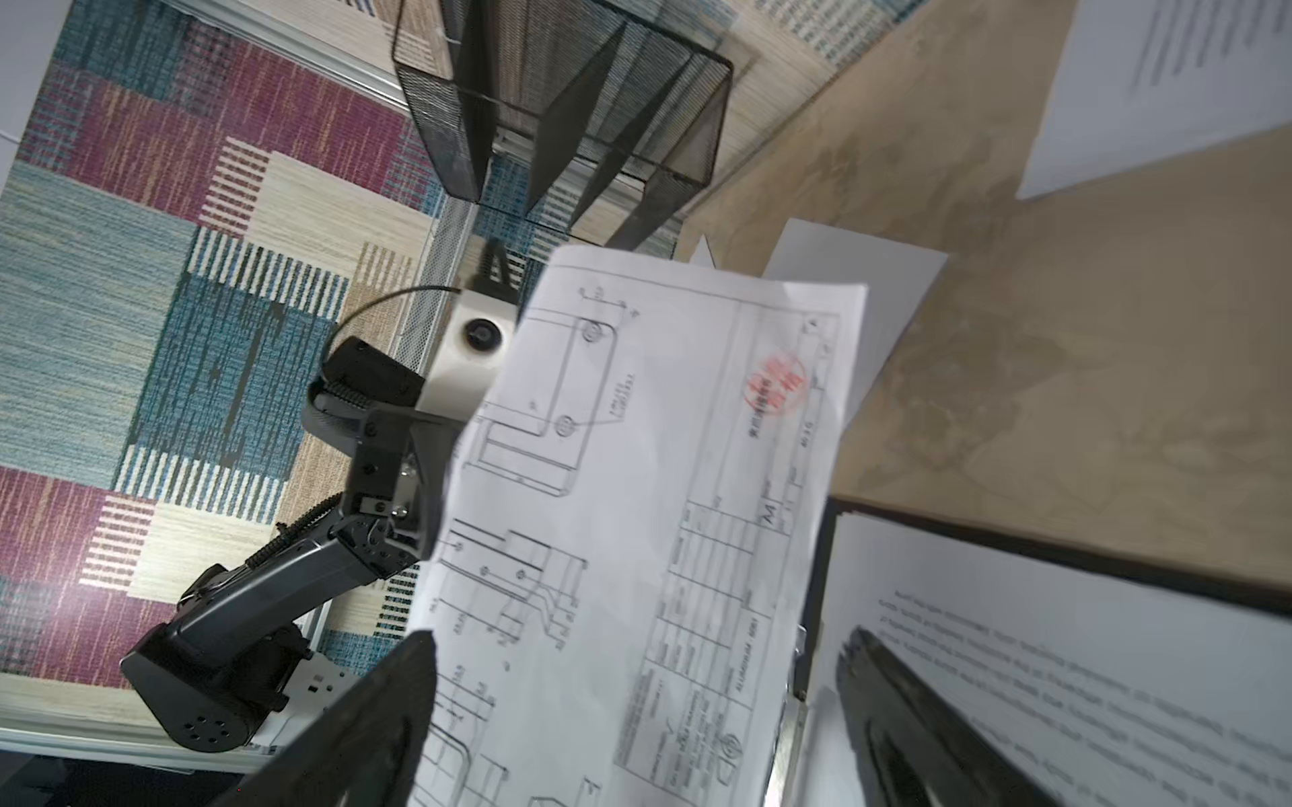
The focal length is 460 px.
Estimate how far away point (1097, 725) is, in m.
0.145
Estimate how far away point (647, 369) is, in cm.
16.9
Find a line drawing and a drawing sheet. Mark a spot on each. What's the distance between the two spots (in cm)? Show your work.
Line drawing: at (535, 430), depth ~ 17.2 cm
Drawing sheet: at (612, 581), depth ~ 15.5 cm
Difference across the image ~ 5.6 cm
Depth difference = 17.2 - 15.5 = 1.7 cm
Distance = sqrt(difference across the image**2 + depth difference**2) = sqrt(5.6**2 + 1.7**2) = 5.9 cm
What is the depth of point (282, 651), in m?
0.444
